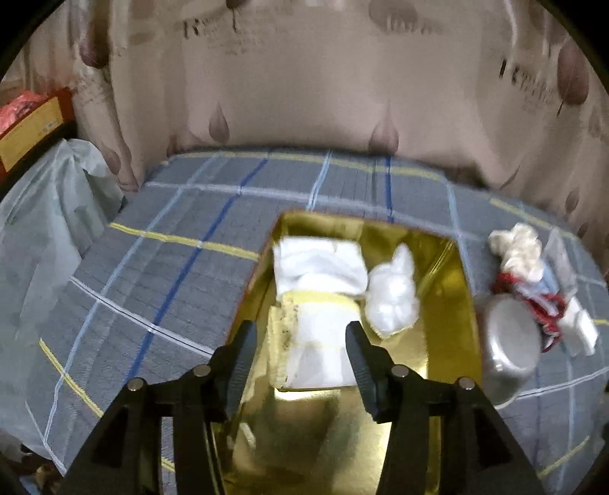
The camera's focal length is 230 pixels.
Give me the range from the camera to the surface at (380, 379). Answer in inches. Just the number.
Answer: 2.9
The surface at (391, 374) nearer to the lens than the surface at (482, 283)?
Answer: yes
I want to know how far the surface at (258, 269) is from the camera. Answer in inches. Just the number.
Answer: 6.9
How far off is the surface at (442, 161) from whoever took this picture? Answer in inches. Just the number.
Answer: 12.8
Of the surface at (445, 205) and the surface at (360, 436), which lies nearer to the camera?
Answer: surface at (360, 436)
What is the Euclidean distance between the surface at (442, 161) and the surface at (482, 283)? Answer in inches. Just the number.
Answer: 9.1
